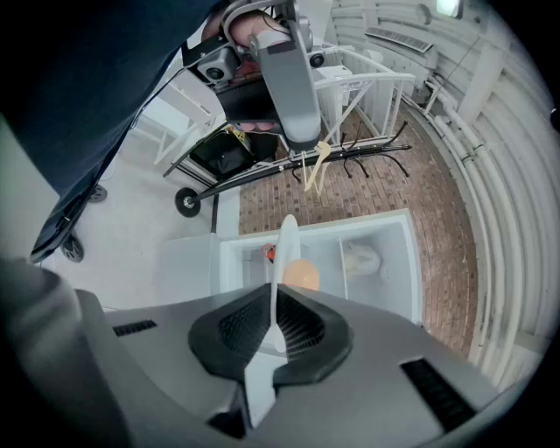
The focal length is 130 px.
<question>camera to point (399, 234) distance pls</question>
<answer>0.389 meters.</answer>
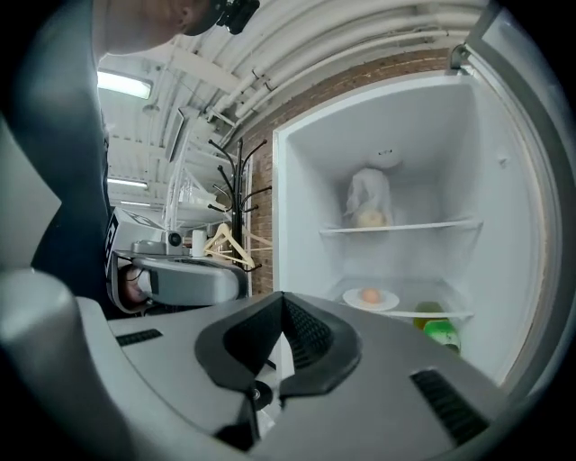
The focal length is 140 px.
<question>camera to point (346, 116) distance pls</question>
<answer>0.216 meters.</answer>
